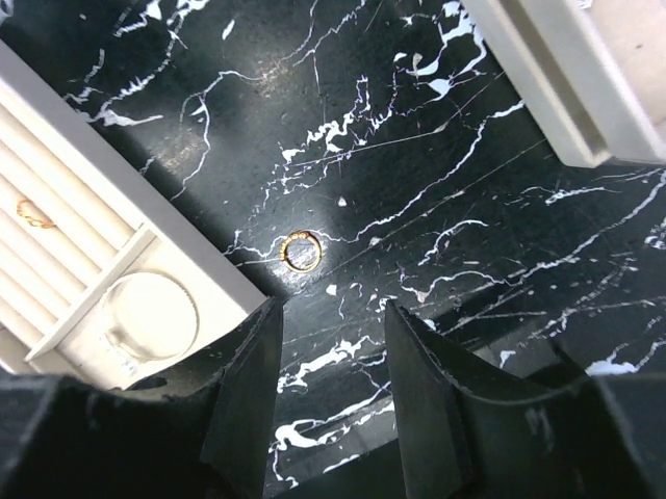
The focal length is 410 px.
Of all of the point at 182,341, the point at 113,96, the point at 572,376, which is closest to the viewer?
the point at 572,376

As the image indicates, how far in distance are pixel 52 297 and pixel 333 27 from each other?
0.216 metres

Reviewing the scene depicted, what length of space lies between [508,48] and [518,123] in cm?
3.9

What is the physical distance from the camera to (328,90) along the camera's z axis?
0.202 metres

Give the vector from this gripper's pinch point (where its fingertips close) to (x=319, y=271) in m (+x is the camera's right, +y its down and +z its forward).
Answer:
(-0.008, -0.009, 0.076)

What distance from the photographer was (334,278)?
0.740ft

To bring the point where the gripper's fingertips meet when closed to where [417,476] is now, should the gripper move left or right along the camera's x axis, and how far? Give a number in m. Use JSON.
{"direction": "right", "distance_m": 0.020}

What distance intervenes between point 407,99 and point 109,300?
0.659ft

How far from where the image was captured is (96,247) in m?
0.224

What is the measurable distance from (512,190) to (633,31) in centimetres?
7.8

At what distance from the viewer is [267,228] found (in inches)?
8.78

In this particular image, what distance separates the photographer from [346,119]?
0.671 ft

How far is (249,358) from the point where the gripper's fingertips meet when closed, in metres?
0.060

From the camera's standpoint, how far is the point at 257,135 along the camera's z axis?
0.695 feet

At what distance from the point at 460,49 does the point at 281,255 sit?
13.6cm

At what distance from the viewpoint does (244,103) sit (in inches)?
8.21

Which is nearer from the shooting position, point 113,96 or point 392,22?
point 392,22

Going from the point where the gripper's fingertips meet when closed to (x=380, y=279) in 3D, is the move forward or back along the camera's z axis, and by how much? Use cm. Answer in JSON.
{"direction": "forward", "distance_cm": 7.3}

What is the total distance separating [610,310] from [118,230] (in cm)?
26.6

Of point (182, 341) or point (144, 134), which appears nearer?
point (144, 134)

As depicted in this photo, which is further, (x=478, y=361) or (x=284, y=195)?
(x=284, y=195)

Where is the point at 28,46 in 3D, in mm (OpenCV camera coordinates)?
(-164, -110, 214)

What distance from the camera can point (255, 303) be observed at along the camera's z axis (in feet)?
0.717

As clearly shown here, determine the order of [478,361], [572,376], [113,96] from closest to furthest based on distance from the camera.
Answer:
1. [478,361]
2. [572,376]
3. [113,96]

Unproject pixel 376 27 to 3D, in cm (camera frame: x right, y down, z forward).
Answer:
(1.9, -10.8, 19.3)

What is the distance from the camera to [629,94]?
128mm

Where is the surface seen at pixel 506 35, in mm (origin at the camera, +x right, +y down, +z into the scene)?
(69, -89, 164)
